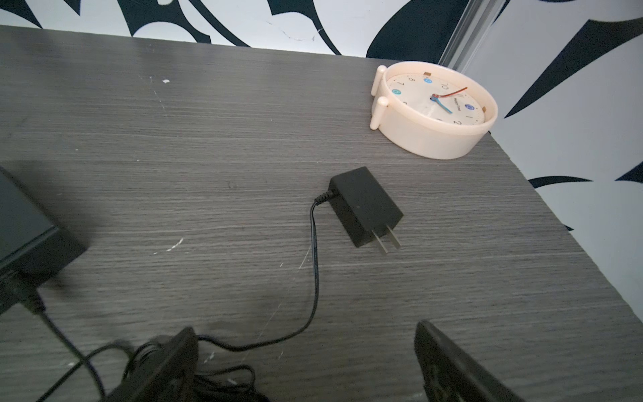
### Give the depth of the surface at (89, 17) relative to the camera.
0.340 metres

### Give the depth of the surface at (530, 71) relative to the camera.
0.300 metres

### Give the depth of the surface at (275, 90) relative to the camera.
0.287 metres

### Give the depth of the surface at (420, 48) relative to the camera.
0.405 metres

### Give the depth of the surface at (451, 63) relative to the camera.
0.402 metres

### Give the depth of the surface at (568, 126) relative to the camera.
0.263 metres

